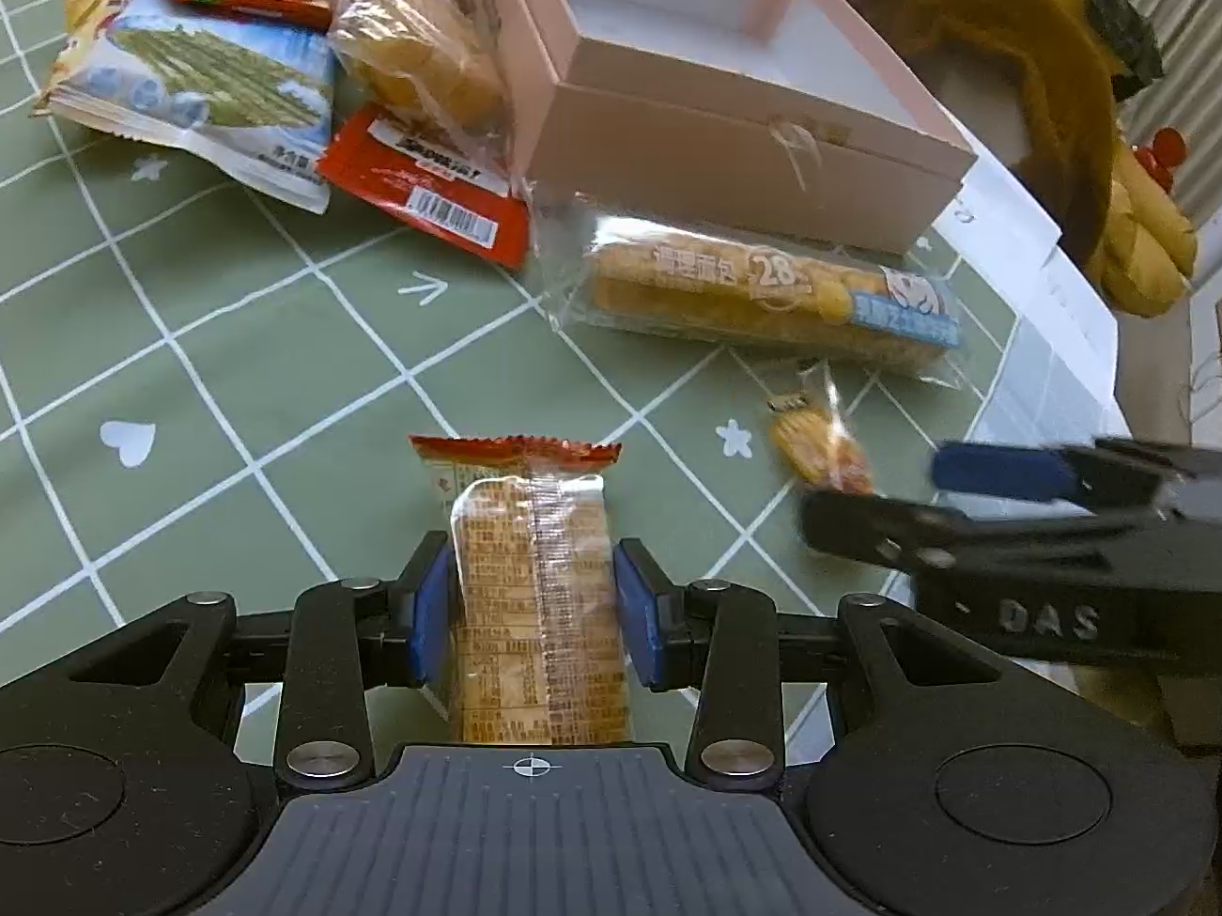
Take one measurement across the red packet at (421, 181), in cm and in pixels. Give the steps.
Actual span ≈ 7.2 cm
Edges: (338, 135), (527, 240)
Span in pixels = sqrt((527 - 338)^2 + (240 - 135)^2) = 216 px
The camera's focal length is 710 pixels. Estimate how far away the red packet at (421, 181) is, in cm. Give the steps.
Distance from the camera = focal length * actual span / span in pixels = 710 * 7.2 / 216 = 23.7 cm
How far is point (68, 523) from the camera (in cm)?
14.3
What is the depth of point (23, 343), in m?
0.16
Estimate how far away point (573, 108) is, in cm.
20.9
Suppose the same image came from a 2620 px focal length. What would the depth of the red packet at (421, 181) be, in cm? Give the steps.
Distance from the camera = focal length * actual span / span in pixels = 2620 * 7.2 / 216 = 87.3 cm
